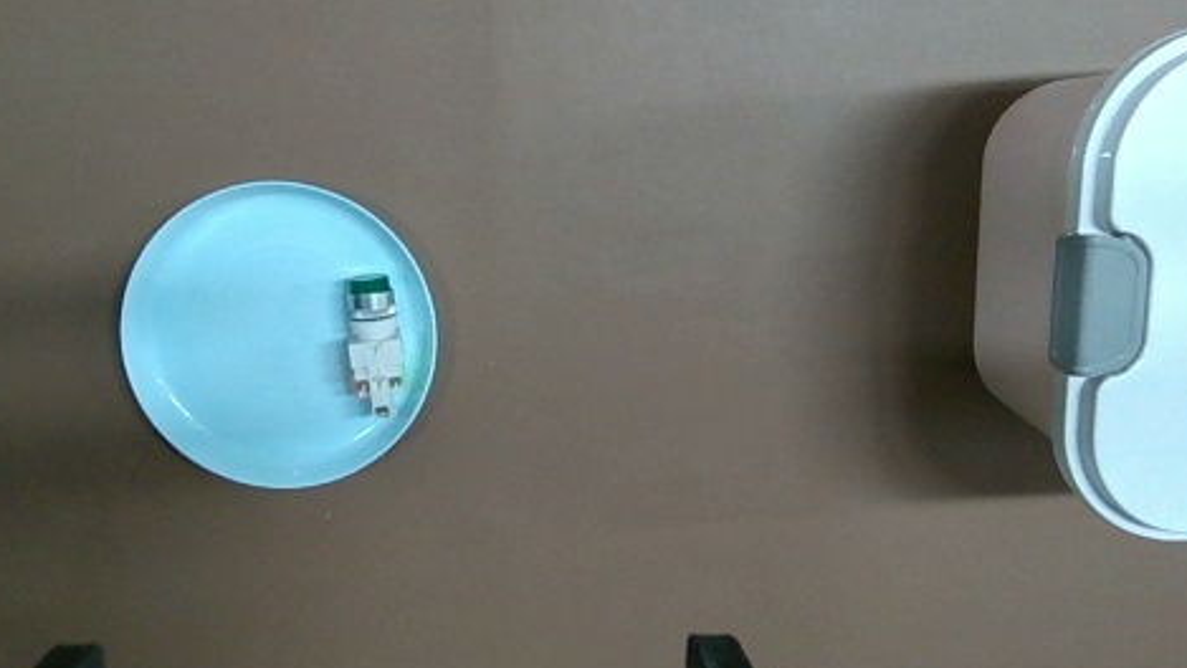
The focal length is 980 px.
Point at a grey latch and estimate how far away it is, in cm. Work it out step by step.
Pixel: (1104, 269)
Edge pixels: (1097, 376), (1104, 237)
Size in pixels = √((1104 - 1097)² + (376 - 237)²) = 139 px
Real size ≈ 6.3 cm
Distance from the camera = focal length · real size / size in pixels = 980 · 6.3 / 139 = 44.4 cm
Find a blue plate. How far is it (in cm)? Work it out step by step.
Pixel: (234, 325)
Edge pixels: (120, 335), (436, 335)
Size in pixels = 436 - 120 = 316 px
Real size ≈ 18.5 cm
Distance from the camera = focal length · real size / size in pixels = 980 · 18.5 / 316 = 57.4 cm
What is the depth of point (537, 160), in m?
0.572
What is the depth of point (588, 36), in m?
0.559
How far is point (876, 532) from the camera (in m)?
0.618
